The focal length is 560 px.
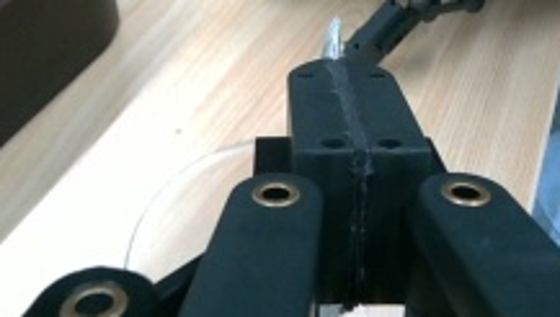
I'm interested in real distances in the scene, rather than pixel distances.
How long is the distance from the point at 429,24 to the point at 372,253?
0.841 ft

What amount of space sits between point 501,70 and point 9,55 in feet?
0.799

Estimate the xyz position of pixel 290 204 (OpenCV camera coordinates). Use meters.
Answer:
(0.001, 0.006, 0.077)

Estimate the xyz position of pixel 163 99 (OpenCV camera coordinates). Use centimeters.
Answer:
(-5.6, -2.9, 27.3)

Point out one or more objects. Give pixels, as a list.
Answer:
- thin packet (334, 37)

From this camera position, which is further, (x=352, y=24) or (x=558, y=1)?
(x=558, y=1)

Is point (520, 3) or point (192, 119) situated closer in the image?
point (192, 119)

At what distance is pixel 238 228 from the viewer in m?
0.073

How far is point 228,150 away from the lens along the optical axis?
0.258 meters

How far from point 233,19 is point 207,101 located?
0.209 feet

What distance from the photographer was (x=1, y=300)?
21.2 cm

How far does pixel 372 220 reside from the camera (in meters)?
0.091

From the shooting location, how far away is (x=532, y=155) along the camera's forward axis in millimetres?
268

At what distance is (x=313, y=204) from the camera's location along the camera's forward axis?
0.253 feet

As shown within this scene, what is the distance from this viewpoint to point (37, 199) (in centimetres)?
23.7

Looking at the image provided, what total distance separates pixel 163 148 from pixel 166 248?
5.0 centimetres

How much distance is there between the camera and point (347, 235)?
0.091m

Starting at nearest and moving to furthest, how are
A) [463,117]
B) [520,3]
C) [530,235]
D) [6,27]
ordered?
1. [530,235]
2. [6,27]
3. [463,117]
4. [520,3]
